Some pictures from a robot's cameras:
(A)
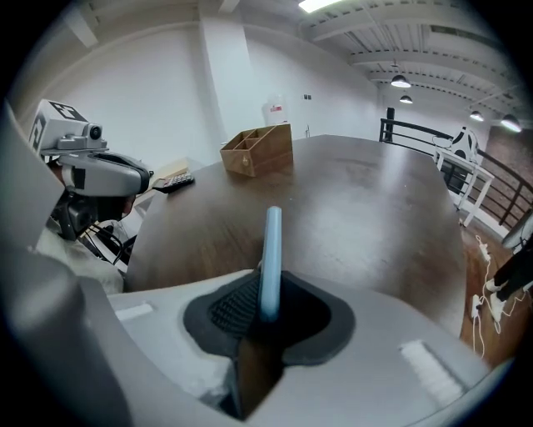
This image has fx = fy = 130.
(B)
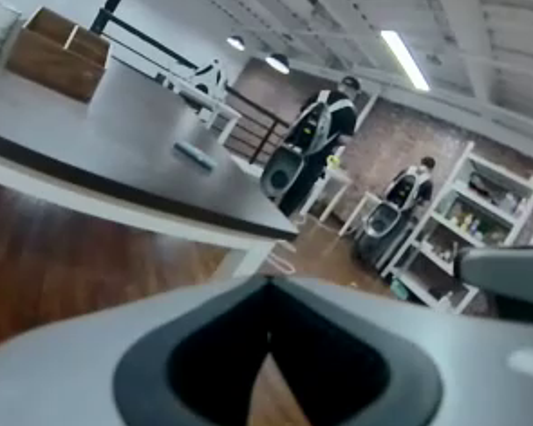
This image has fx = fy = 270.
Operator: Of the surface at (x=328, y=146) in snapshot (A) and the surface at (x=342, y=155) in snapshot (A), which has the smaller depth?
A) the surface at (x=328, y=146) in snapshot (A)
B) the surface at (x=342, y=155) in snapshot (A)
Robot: B
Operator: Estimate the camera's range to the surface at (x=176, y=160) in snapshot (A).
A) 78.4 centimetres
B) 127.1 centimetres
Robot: B
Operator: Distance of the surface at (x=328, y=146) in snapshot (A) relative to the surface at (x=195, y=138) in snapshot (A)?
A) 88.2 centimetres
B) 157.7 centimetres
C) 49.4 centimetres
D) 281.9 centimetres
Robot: B
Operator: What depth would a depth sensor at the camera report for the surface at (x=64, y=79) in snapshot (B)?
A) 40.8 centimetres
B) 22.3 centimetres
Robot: A
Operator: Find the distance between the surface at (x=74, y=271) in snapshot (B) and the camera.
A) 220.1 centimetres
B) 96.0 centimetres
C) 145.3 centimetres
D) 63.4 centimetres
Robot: B
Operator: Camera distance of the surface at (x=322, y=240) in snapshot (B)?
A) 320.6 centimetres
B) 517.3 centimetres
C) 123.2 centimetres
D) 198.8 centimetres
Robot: A
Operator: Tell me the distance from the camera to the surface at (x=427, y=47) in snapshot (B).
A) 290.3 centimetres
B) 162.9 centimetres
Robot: A
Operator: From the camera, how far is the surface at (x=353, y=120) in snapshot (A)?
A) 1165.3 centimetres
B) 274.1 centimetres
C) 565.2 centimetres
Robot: B
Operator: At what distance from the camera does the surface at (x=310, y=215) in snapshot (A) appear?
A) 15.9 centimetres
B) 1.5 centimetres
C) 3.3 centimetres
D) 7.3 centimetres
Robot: A
